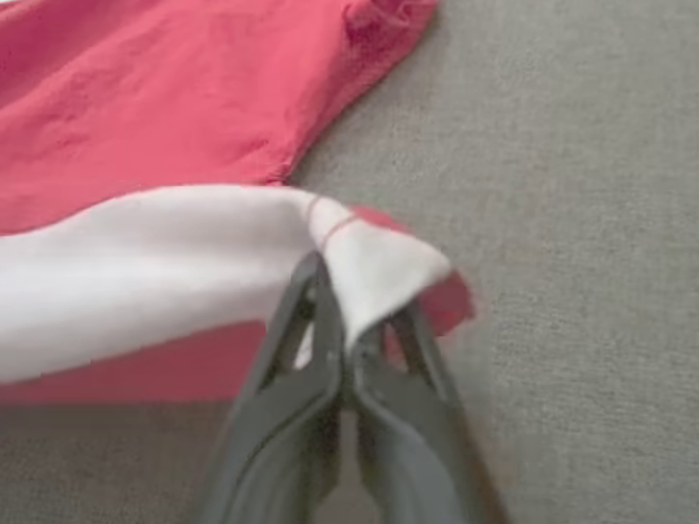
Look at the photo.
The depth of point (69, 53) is 35 cm.
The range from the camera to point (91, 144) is 31 cm.
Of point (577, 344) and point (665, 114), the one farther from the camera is point (665, 114).
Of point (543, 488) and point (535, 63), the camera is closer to point (543, 488).
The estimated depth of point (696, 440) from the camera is 22 cm.
